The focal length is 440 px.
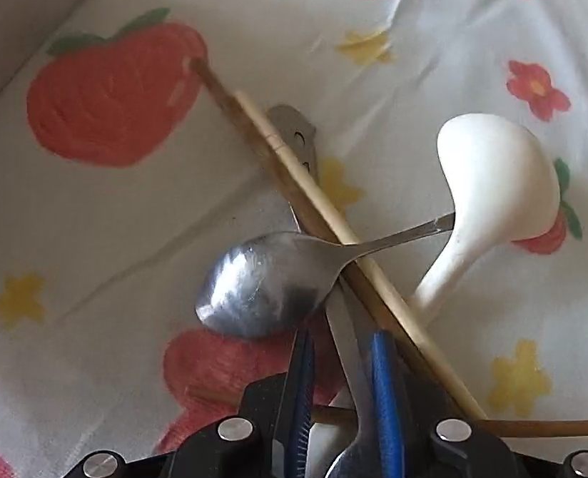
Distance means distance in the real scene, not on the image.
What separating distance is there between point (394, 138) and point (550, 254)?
0.245 ft

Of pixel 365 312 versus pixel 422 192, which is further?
pixel 422 192

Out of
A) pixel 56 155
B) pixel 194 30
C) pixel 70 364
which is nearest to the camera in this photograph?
pixel 70 364

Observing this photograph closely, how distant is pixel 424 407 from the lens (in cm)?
8.5

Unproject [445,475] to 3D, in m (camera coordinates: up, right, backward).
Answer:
(-0.043, 0.026, -0.068)

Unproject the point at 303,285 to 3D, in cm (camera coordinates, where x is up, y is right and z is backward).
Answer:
(-1.2, 0.3, -11.9)

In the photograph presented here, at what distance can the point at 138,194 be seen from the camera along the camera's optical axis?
0.472 ft

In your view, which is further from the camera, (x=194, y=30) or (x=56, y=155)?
(x=194, y=30)

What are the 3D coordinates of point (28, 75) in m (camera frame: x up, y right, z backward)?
(0.071, -0.120, -0.160)

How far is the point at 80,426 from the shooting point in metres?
0.117

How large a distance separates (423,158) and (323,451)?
0.107 metres

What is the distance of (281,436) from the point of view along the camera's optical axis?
7.9 cm

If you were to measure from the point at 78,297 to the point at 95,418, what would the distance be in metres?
0.039

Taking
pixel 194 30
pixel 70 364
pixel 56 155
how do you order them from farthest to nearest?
pixel 194 30 → pixel 56 155 → pixel 70 364

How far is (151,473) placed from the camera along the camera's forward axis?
7.5 cm

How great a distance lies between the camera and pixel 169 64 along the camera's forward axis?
0.164 m

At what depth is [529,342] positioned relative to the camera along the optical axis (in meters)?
0.134

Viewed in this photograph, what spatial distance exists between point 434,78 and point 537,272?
0.090 metres

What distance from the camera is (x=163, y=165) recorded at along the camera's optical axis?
0.148m

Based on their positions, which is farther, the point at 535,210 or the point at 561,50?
the point at 561,50

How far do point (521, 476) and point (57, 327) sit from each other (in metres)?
0.135

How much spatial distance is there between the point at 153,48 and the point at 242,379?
5.32 inches

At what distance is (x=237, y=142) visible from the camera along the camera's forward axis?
15.3 centimetres
